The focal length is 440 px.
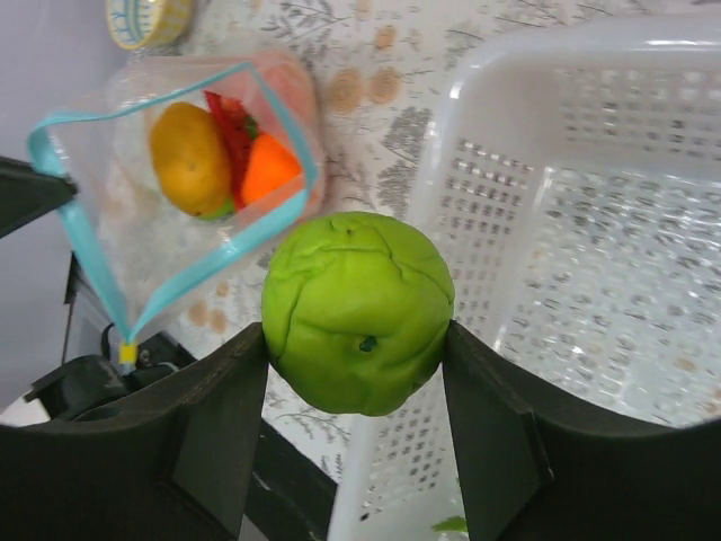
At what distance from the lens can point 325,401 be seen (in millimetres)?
131

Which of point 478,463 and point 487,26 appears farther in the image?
point 487,26

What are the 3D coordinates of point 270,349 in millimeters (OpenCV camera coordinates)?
(-27, 22, 133)

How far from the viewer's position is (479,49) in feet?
0.705

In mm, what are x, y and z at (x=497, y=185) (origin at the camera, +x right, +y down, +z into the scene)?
(80, -53, 260)

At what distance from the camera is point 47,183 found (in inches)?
9.07

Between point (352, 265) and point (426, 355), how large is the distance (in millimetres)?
35

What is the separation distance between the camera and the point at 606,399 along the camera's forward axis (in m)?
0.280

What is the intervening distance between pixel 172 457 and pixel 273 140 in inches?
11.83

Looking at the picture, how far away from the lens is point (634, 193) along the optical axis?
0.871 ft

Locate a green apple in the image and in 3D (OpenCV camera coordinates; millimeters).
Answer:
(358, 312), at (-1, 10, 119)

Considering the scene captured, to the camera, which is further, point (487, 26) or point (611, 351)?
point (487, 26)

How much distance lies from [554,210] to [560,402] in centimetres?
24.0

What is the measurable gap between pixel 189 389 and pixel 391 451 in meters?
0.214

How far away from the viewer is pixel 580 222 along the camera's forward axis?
285 mm

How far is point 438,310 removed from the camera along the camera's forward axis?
0.127 m

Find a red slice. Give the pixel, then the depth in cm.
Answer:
(231,130), 37.5 cm

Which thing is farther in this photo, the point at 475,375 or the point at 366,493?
the point at 366,493

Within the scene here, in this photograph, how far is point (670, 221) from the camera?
0.257 m

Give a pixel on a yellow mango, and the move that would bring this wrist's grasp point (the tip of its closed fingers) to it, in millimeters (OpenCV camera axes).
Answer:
(192, 158), offset (-129, -109, 191)
